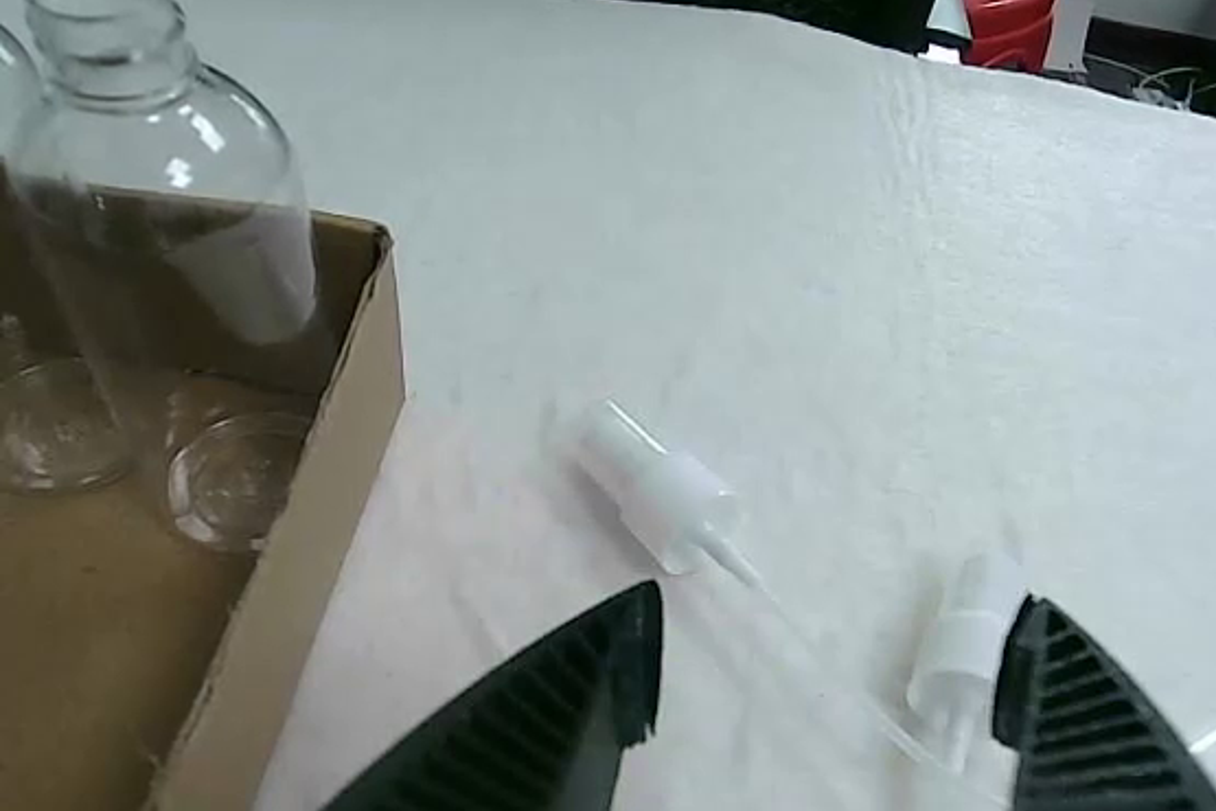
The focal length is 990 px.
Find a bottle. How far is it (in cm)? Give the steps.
Location: (158, 187)
Edges: (60, 299), (301, 188)
Apparent span = sqrt((301 - 60)**2 + (299 - 188)**2) = 265 px
Physical span ~ 4.1 cm
Distance from the camera = focal length * physical span / apparent span = 990 * 4.1 / 265 = 15.3 cm
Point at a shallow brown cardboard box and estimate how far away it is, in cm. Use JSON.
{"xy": [154, 654], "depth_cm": 19.5}
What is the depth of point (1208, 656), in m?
0.233
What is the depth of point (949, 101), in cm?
36.4
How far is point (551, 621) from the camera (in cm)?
21.3
